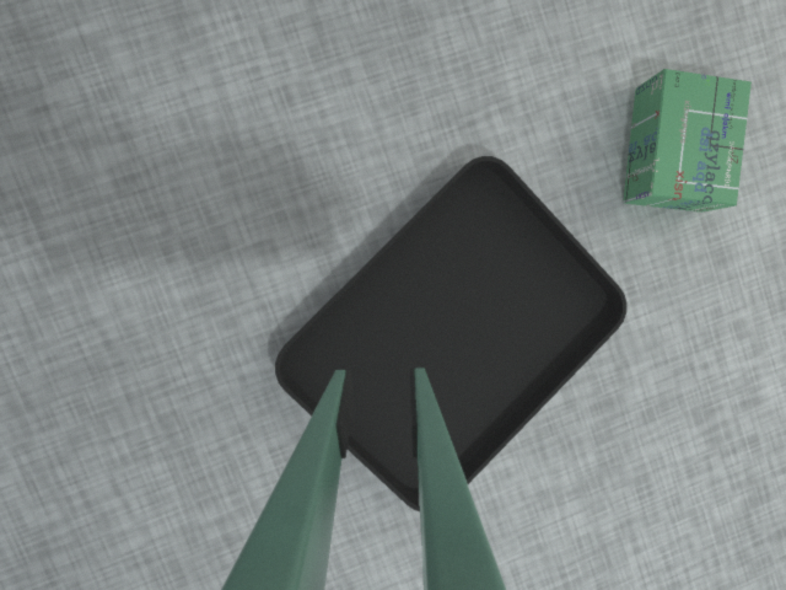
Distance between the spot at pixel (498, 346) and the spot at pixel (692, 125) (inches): 7.1
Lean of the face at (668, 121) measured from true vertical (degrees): 90
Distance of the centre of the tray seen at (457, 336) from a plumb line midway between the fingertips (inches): 2.1
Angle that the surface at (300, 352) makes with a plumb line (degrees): 90
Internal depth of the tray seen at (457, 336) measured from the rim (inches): 0.6
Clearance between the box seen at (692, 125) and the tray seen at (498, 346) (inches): 1.9
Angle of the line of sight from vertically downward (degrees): 6
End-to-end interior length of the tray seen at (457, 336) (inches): 7.4
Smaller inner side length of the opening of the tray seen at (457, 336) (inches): 5.5
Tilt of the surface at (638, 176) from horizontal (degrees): 90
